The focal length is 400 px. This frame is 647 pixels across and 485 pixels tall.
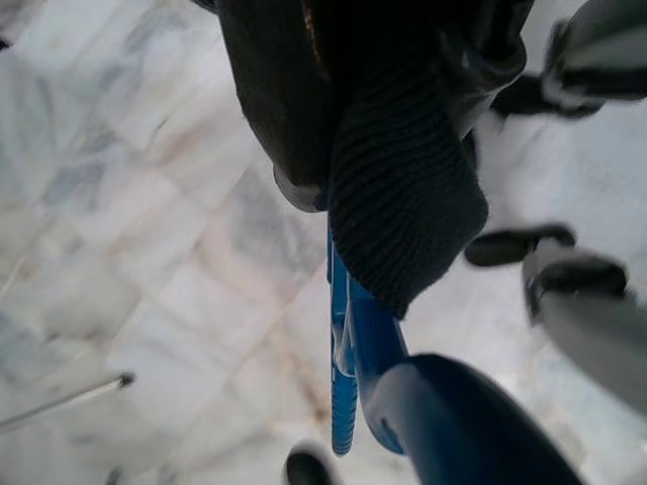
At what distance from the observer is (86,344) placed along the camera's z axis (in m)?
0.982

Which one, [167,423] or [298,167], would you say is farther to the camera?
[167,423]

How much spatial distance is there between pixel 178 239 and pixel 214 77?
13.49 inches

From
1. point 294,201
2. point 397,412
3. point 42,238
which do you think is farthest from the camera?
point 42,238

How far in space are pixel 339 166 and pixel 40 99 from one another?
106.8 cm

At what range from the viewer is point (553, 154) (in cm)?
66.6

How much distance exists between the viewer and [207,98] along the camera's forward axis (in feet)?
2.579

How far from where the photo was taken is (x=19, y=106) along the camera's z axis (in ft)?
2.901

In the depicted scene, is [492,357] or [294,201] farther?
[492,357]

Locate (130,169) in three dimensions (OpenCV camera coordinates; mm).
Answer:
(-415, -172, 857)

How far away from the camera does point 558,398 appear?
762mm

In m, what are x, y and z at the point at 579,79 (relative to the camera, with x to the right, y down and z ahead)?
(0.239, -0.159, 0.373)

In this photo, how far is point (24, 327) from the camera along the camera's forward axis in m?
1.005

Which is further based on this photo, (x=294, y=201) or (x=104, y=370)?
(x=104, y=370)

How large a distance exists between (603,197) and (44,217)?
114.8 centimetres

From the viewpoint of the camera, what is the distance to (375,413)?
0.071m

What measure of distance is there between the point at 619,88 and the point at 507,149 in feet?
1.125

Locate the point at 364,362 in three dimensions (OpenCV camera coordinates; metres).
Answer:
(0.007, 0.021, 0.073)

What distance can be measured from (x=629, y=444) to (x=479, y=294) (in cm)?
41.4

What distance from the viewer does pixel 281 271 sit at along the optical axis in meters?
0.838

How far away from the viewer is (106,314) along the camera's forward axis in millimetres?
952

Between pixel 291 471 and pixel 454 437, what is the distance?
10.9 centimetres

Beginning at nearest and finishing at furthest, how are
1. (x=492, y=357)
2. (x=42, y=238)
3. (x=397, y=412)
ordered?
(x=397, y=412) → (x=492, y=357) → (x=42, y=238)
